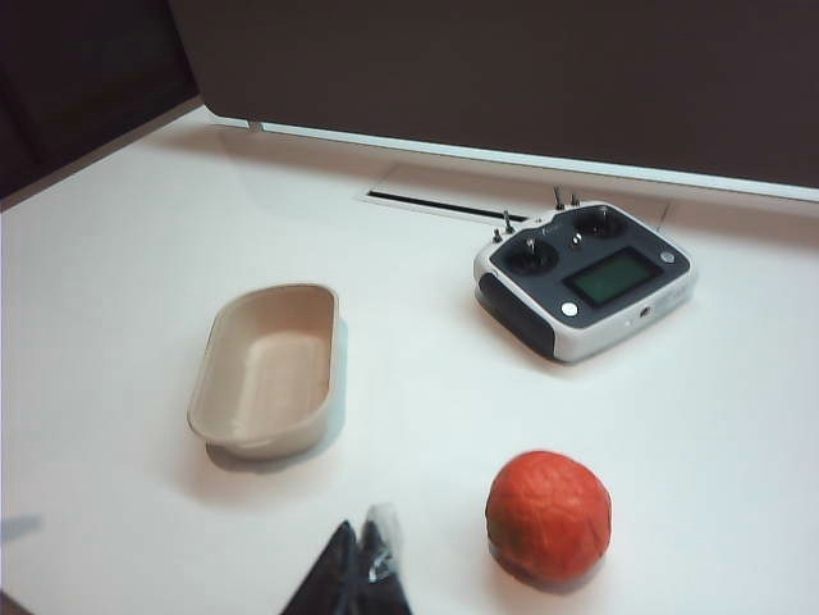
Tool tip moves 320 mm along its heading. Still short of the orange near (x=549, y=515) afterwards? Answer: No
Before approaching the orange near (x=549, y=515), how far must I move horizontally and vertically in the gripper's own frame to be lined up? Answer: 81 mm right; 192 mm down
